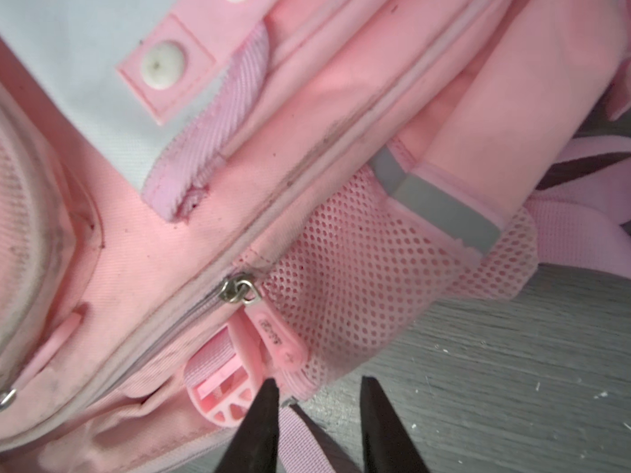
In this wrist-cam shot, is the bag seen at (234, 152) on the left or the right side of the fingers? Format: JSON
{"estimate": "left"}

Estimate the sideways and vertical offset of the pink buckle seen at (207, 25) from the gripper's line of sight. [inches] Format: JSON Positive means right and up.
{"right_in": -1.2, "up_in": 3.8}

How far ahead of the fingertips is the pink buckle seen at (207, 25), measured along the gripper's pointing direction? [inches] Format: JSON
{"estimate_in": 1.5}

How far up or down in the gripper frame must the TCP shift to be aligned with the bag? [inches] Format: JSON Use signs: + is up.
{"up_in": 2.5}

